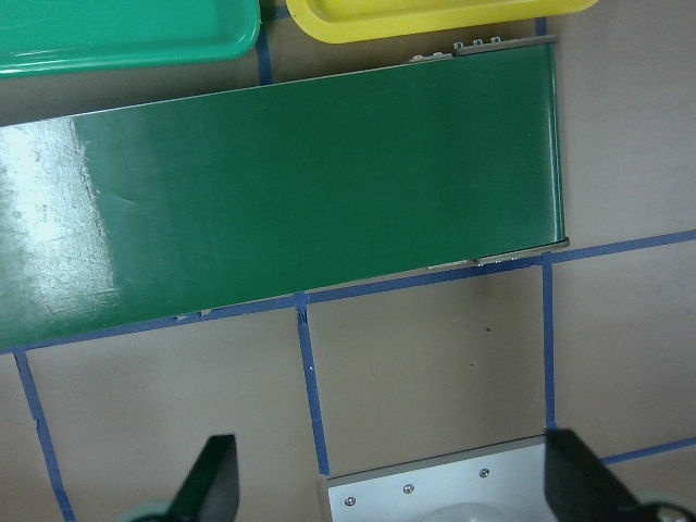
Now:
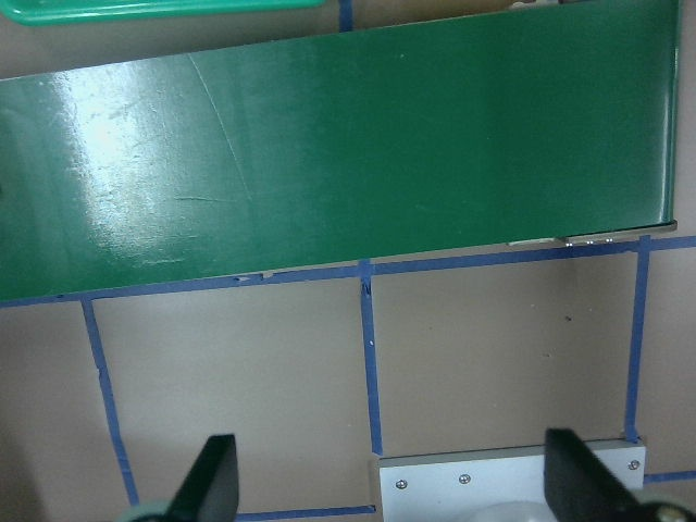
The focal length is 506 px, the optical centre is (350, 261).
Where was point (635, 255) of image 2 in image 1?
[540, 268]
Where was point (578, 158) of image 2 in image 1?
[480, 189]
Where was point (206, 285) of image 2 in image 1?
[144, 327]
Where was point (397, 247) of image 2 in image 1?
[327, 278]
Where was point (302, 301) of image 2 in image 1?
[241, 335]
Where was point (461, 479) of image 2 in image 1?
[405, 489]
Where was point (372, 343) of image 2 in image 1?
[312, 368]
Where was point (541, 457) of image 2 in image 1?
[475, 459]
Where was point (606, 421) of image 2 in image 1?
[530, 420]
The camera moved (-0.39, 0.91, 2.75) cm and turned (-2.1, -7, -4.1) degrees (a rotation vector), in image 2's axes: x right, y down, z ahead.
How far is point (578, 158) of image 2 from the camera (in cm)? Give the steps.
In image 1: (480, 189)
Lens distortion: small
Without the rotation = (480, 189) rotated by (2.1, 7, 4.1) degrees = (555, 179)
Disparity in x = 555 − 578 = -23 px
Pixels from centre = 555 − 350 = 205 px
Depth = (focal length × move right − pixels from centre × move ahead) ÷ disparity = (506 × (-0.39) − 205 × 2.75) ÷ (-23) = (-197.34 − 563.75) ÷ (-23) = -761.09 ÷ (-23) = 33.1 cm
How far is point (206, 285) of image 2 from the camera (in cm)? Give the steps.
In image 1: (144, 327)
Lens distortion: small
Without the rotation = (144, 327) rotated by (2.1, 7, 4.1) degrees = (210, 294)
Disparity in y = 294 − 285 = 9 px, too small to triangulate
Depth ≈ 43.3 cm
